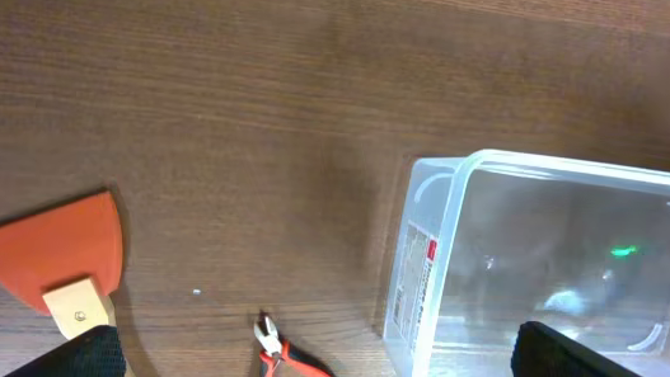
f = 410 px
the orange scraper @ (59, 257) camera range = 11.1 in
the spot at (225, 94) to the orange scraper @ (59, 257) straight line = 6.5 in
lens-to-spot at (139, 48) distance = 11.2 in
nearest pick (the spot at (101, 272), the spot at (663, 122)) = The spot at (101, 272)
